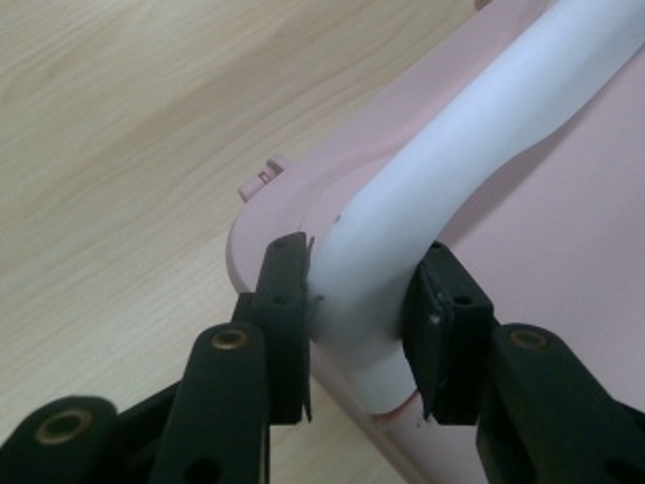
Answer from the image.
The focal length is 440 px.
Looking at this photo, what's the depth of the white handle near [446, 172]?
9 cm.
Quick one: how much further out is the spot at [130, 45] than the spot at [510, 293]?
17 cm.
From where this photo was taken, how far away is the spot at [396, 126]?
16 cm.
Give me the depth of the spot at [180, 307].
28 cm.
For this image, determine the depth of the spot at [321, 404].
28 cm.
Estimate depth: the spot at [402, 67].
34 cm.
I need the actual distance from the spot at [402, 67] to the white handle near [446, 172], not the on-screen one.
28 cm.
